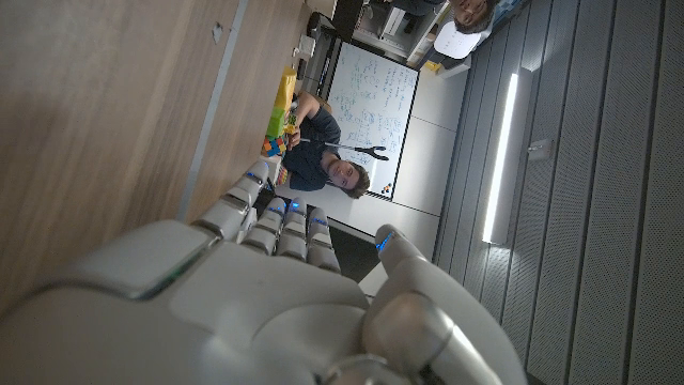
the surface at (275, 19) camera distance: 14.7 inches
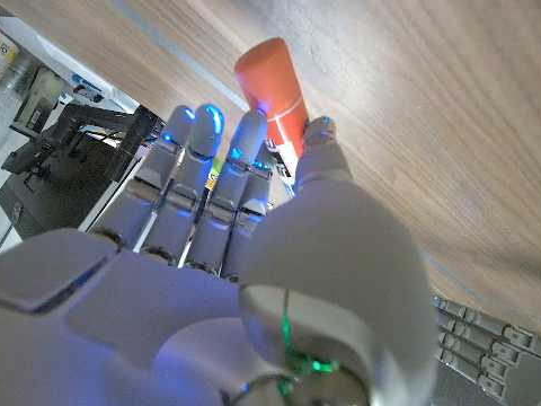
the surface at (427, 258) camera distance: 19.5 inches
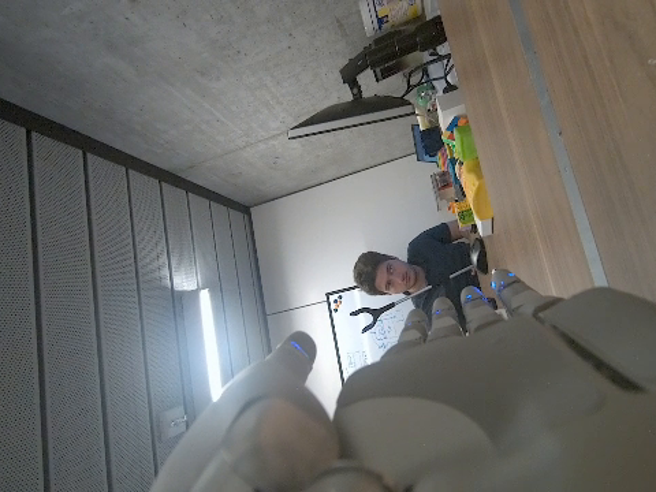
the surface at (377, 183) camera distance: 95.2 inches
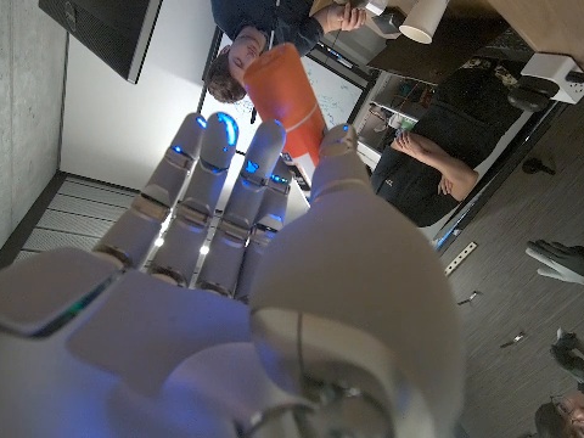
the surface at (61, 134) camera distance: 71.6 inches
